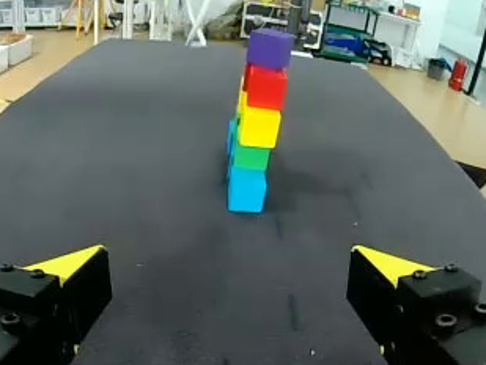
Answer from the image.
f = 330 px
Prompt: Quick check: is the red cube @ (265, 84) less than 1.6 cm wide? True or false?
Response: false

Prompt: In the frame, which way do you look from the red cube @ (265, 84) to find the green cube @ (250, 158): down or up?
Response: down

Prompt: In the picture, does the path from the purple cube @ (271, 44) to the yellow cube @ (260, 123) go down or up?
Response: down

